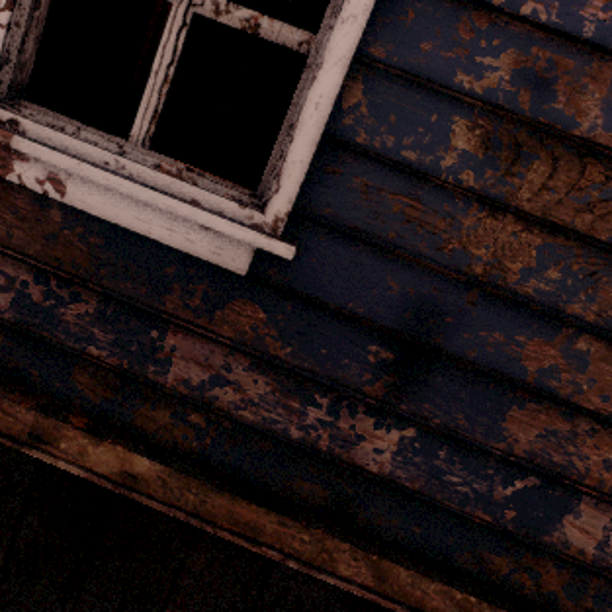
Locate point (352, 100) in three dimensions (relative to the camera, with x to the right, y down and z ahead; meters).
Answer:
(0.11, -0.54, 1.62)

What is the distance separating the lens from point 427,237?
1.70m

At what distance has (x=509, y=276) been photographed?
1723 mm

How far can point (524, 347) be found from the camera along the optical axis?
1780 millimetres

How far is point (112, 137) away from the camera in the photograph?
1.69m

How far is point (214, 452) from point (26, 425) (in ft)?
1.84

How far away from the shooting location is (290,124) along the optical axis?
5.48ft

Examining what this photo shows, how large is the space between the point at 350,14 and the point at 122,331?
1067 millimetres

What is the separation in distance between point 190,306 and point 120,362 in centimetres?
28

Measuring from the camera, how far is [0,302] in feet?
5.87

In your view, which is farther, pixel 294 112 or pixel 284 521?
pixel 284 521

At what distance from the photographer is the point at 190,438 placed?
1.89 m

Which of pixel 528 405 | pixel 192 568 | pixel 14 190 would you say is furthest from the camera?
pixel 192 568

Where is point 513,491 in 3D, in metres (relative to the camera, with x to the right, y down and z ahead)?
(0.58, 0.52, 1.90)

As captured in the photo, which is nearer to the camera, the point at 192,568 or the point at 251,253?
the point at 251,253

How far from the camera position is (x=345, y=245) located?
1.73 m

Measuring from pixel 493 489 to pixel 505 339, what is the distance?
1.49 feet

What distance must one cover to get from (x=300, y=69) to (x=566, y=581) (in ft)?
5.51

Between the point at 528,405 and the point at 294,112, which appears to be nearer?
the point at 294,112

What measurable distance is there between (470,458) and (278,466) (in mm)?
552

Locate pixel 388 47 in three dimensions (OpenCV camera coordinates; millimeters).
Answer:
(200, -654, 1572)

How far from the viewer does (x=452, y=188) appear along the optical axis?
1.67 m

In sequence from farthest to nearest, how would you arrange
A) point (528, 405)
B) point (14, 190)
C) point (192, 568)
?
1. point (192, 568)
2. point (528, 405)
3. point (14, 190)
